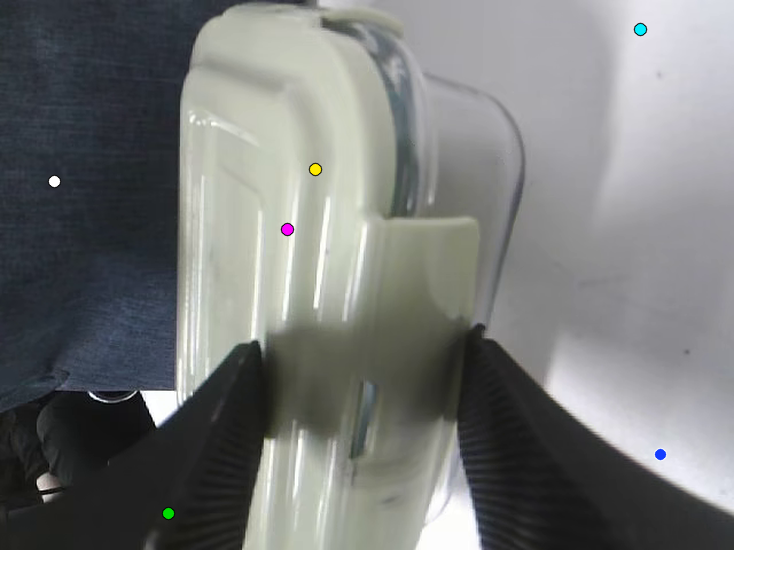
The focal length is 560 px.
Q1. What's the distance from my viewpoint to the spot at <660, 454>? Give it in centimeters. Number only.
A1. 11.7

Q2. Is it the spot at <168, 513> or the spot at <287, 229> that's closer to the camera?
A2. spot at <168, 513>

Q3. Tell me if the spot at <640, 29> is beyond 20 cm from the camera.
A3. no

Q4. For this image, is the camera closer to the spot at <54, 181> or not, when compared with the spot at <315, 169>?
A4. no

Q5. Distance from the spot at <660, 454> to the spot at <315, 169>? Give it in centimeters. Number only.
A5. 9.1

